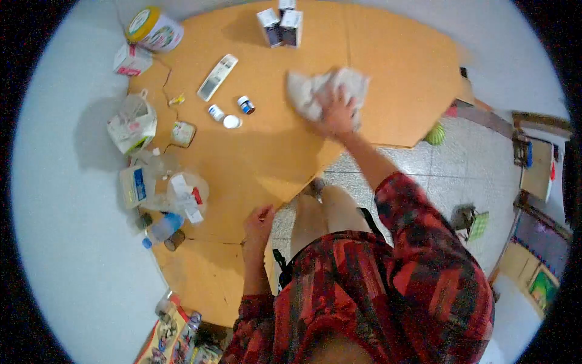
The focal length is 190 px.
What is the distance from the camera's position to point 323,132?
0.456m

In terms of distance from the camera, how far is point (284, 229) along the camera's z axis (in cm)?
135.8

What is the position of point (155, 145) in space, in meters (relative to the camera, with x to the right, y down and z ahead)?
(-0.493, -0.138, 0.508)

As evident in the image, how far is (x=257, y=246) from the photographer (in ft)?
1.349

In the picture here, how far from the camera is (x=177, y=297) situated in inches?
29.17

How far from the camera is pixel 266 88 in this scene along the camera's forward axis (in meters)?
0.475

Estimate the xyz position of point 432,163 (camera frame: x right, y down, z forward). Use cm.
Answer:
(109.5, -17.0, 118.7)

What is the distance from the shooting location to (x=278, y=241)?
54.07 inches

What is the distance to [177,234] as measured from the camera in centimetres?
57.1

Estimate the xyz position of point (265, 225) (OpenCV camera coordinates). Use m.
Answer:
(-0.071, 0.098, 0.435)

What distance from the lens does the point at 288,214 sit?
1338 millimetres

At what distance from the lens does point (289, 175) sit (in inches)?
21.07

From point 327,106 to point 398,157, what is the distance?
999 millimetres
